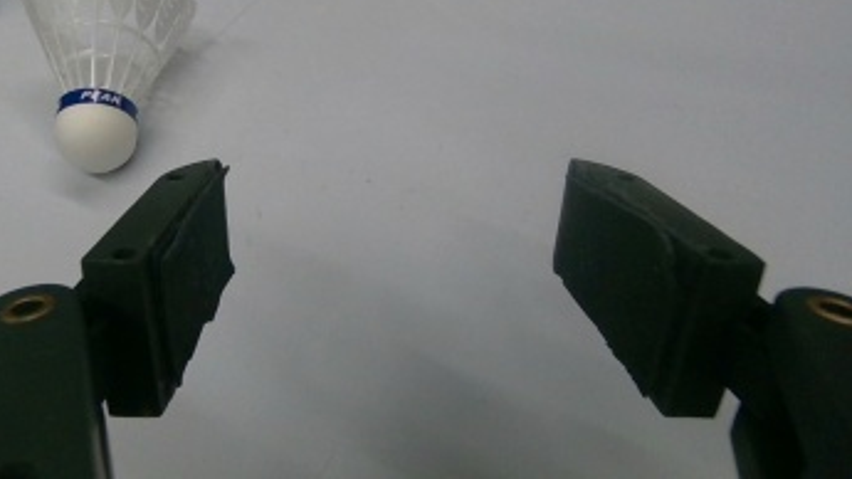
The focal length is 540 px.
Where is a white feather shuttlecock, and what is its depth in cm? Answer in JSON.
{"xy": [109, 3], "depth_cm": 18.2}
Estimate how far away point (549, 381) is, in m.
0.12
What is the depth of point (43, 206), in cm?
17.8
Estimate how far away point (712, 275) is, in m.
0.07
